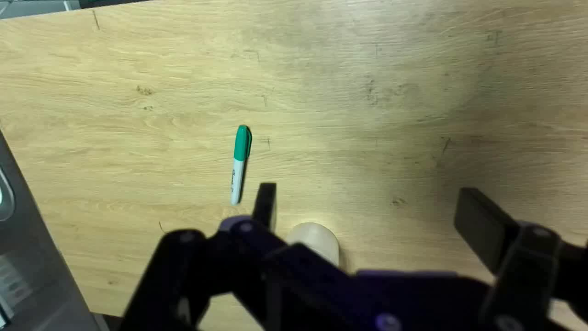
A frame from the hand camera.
- farthest of pixel (x=436, y=262) and pixel (x=571, y=176): pixel (x=436, y=262)
- farthest of the cup @ (x=317, y=239) and pixel (x=386, y=15): the cup @ (x=317, y=239)
- farthest of pixel (x=205, y=157) and pixel (x=110, y=255): pixel (x=110, y=255)
- depth to pixel (x=151, y=156): 0.567 m
- distance from pixel (x=436, y=262) to the cup @ (x=317, y=239): 0.185 m
- pixel (x=45, y=94) distance from lens: 0.565 m
- Euclidean pixel (x=386, y=15)–pixel (x=110, y=255): 0.697 m
